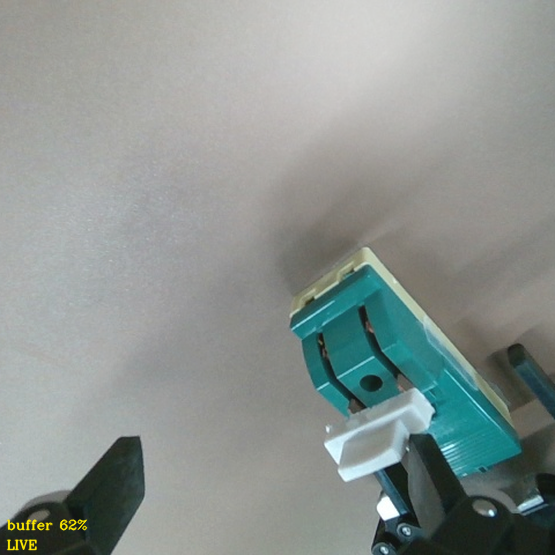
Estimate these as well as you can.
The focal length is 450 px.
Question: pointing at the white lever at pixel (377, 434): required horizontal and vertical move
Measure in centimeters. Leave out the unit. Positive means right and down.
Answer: [3.6, -0.7]

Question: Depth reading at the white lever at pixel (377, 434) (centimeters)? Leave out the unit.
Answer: 15.4

